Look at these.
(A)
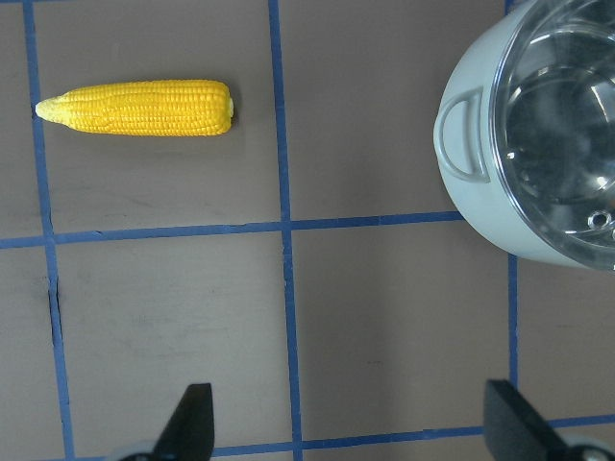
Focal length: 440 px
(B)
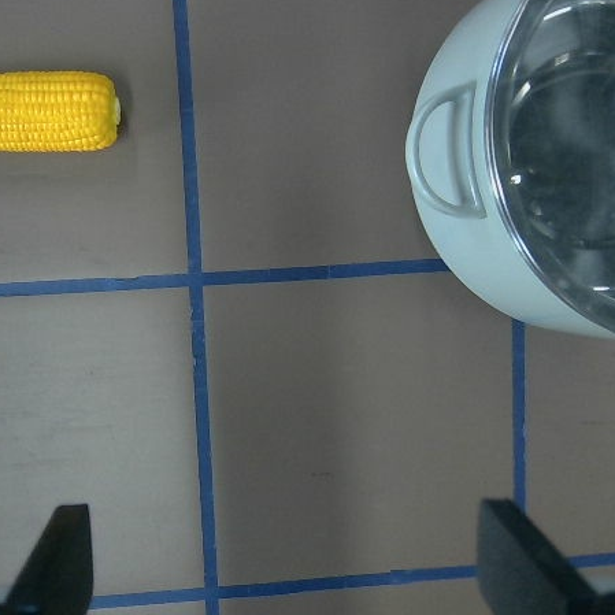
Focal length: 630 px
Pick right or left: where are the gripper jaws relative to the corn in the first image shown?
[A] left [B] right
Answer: B
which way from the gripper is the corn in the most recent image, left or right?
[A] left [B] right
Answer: A
